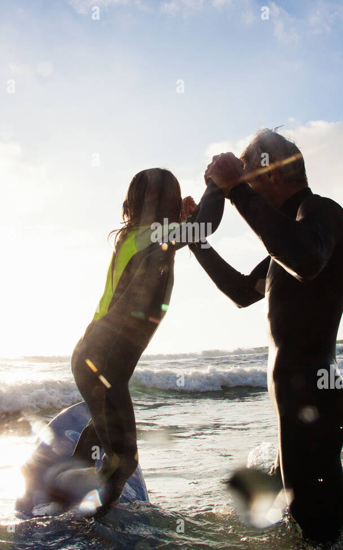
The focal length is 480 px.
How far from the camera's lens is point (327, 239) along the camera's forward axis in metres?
2.33

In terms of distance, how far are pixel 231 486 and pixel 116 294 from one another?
175cm

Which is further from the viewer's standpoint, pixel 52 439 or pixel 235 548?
pixel 52 439

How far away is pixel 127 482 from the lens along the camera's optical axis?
3698 millimetres

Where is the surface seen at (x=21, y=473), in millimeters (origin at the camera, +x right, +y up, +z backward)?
(-1243, -1643, -4016)

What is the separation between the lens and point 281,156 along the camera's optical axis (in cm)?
282

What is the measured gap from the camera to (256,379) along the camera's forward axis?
1509 cm

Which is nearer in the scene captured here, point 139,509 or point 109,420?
point 109,420

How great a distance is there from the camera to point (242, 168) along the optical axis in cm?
267

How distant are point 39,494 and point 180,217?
7.67 feet

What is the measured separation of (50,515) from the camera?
10.9 ft

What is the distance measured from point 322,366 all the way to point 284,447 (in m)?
0.49

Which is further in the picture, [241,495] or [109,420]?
[241,495]

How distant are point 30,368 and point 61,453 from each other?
42.0 feet

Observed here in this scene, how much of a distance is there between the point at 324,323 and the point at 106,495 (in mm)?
1700

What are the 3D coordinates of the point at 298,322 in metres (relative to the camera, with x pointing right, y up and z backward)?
(0.71, -0.27, -2.67)

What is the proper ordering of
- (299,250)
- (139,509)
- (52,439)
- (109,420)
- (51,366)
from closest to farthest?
(299,250), (109,420), (139,509), (52,439), (51,366)

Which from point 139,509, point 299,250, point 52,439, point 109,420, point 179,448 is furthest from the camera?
point 179,448

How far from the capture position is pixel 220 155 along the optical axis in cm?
273

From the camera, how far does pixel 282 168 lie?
2821 mm

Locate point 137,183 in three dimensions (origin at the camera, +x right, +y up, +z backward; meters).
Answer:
(-0.23, 0.61, -3.18)

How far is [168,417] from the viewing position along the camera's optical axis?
34.2ft

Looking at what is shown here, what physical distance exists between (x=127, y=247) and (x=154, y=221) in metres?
0.24
